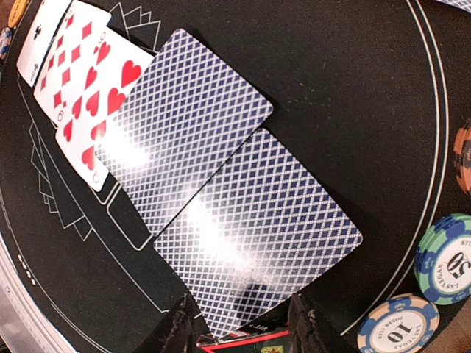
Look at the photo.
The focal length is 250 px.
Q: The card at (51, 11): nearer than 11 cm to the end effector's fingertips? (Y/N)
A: N
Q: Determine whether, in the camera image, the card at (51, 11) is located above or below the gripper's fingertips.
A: above
